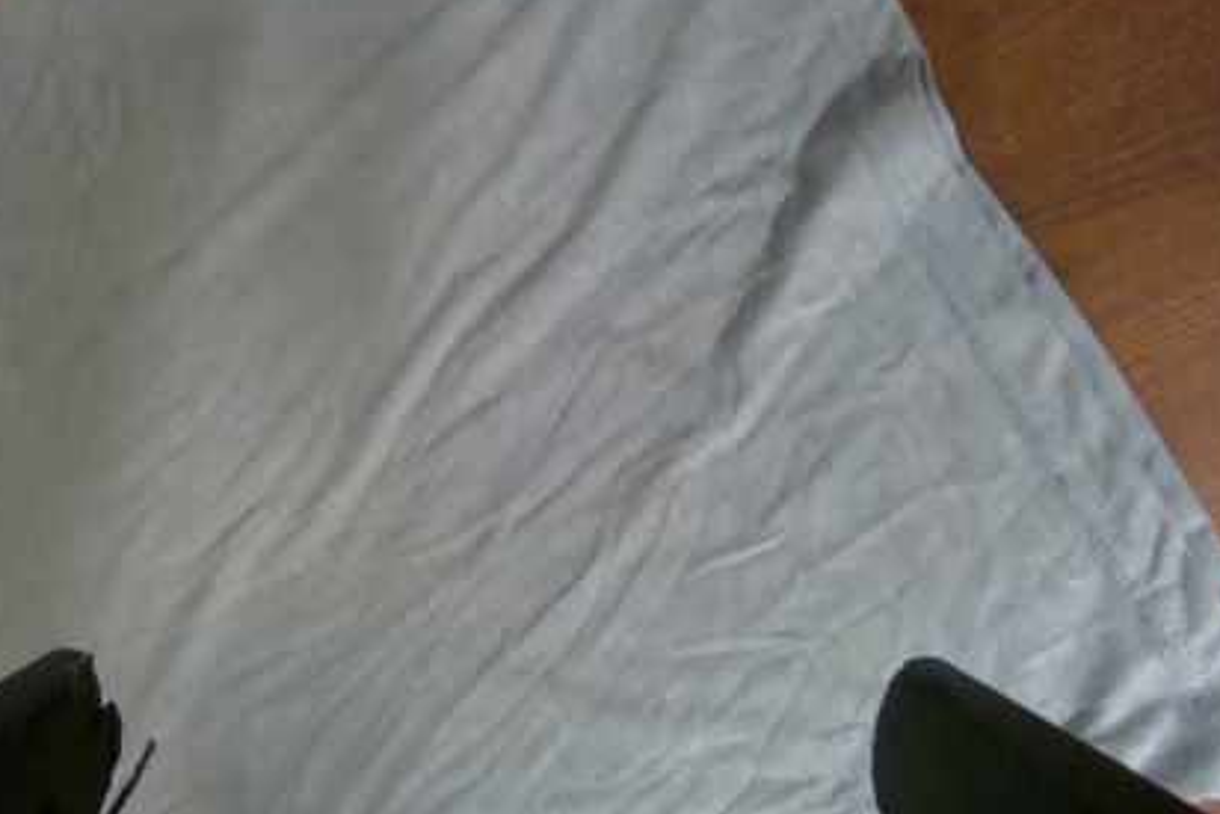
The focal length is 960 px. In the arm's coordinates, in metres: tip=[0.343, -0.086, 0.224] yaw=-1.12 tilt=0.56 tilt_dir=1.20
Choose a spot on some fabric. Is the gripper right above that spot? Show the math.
Fabric: at (398, 335)
Spot straight below the gripper: (778, 442)
Gap right in the picture ≈ -0.140 m
Gap up in the picture ≈ 0.032 m
Picture right, in the arm's axes = (cos(yaw), sin(yaw)) = (cos(-1.12), sin(-1.12)) = (0.436, -0.900)
Picture up, in the arm's axes = (-sin(yaw), cos(yaw)) = (0.900, 0.436)
Move = gap right * picture right + gap up * picture up = -0.140 * (0.436, -0.900) + 0.032 * (0.900, 0.436) = (-0.032, 0.140) m
Target = tip + move = (0.343, -0.086) + (-0.032, 0.140) = (0.311, 0.054) m
Length of the move = sqrt((-0.032)^2 + 0.140^2) = 0.144 m
Lined up (within 0.02 m)? 0.144 >= 0.02, so no
